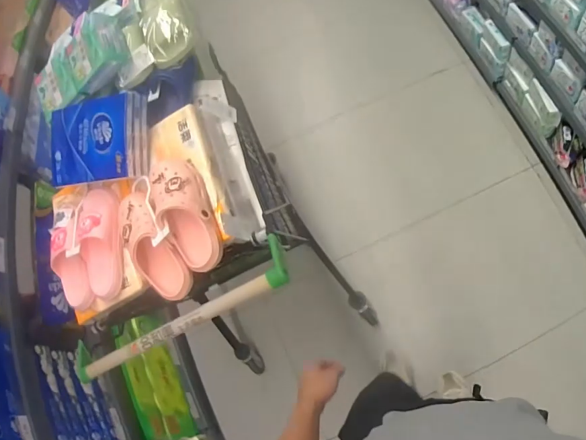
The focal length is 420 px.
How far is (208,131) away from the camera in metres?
0.823

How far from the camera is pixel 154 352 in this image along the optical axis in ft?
4.819

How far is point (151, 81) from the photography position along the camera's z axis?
0.827m

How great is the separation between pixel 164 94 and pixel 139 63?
90mm

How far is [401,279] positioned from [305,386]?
0.989m

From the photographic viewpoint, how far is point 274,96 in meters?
2.192

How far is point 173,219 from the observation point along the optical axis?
0.723 m

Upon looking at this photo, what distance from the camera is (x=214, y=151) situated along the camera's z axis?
81.0 centimetres

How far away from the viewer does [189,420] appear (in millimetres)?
1415

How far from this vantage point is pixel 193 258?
0.687 m

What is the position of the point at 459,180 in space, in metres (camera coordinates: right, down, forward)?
(0.642, -0.159, 1.519)

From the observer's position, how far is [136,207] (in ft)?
2.366

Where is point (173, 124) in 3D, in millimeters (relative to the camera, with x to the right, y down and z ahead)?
(-248, -181, 787)

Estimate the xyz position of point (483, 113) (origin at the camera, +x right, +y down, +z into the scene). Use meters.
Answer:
(0.746, -0.442, 1.514)
